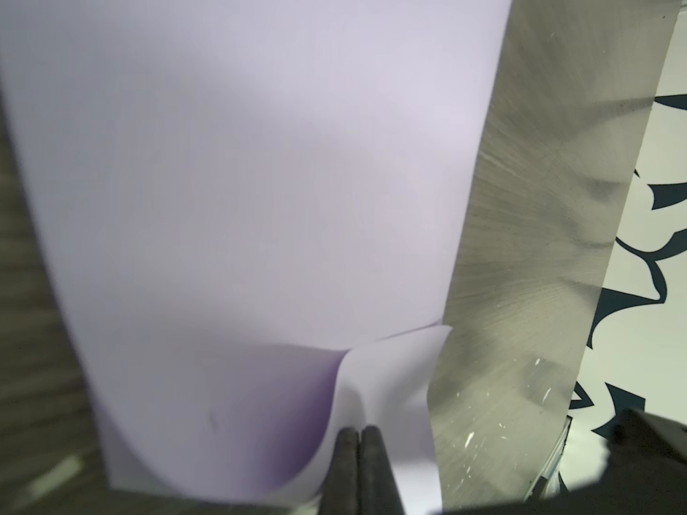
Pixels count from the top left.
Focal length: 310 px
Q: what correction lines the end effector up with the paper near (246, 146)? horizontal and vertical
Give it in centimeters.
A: left by 1.8 cm, up by 8.1 cm
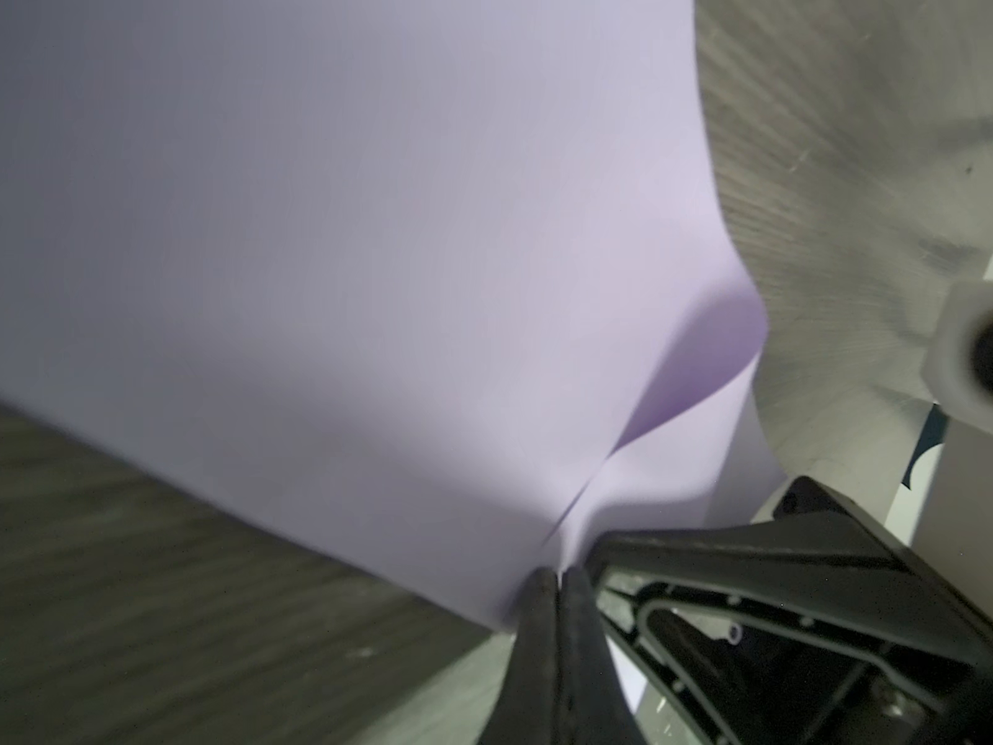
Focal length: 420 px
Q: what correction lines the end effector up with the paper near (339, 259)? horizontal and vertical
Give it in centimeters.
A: left by 2.6 cm, up by 7.5 cm
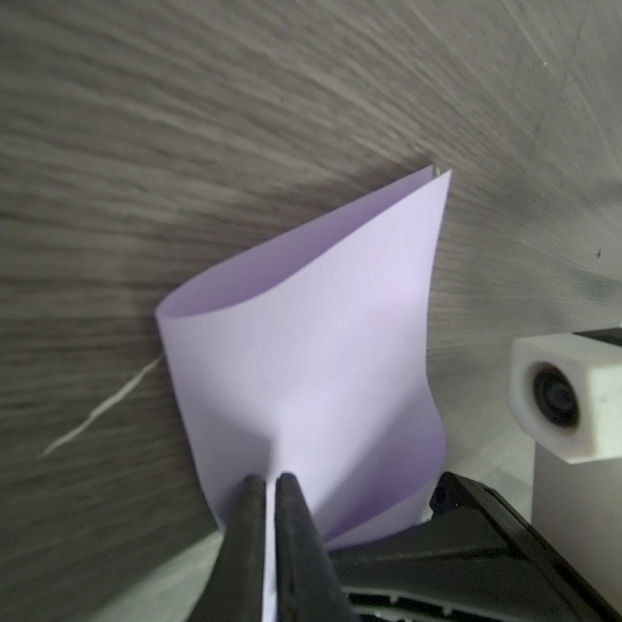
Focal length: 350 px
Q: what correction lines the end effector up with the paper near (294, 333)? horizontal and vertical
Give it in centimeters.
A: right by 0.8 cm, up by 4.3 cm
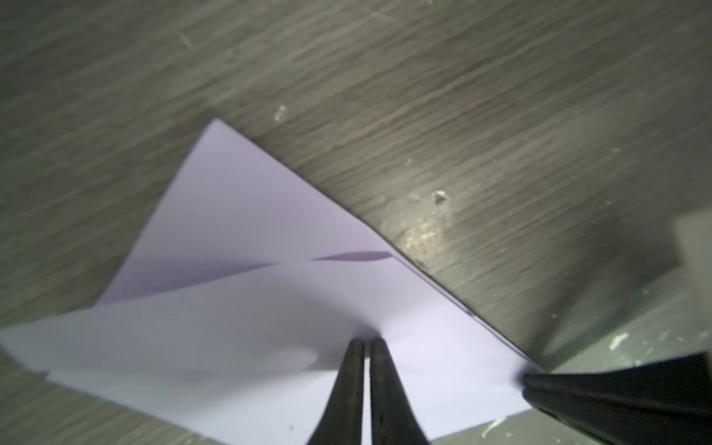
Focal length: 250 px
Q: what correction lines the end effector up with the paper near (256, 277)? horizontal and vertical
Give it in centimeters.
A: left by 3.3 cm, up by 3.5 cm
